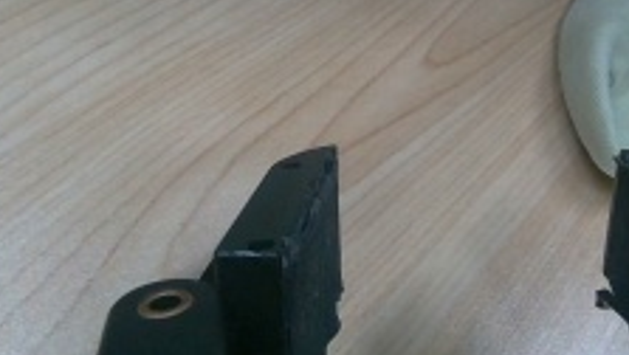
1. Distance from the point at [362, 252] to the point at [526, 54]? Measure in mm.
~84 mm.
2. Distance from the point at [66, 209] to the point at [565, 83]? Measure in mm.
~129 mm.
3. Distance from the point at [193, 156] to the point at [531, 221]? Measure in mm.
~80 mm.
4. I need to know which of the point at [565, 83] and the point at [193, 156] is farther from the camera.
The point at [565, 83].
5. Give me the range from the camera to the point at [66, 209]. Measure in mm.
~132 mm.
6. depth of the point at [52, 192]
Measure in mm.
~133 mm.
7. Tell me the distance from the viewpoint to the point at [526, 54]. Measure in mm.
~172 mm.
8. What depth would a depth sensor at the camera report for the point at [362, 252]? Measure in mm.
~132 mm.
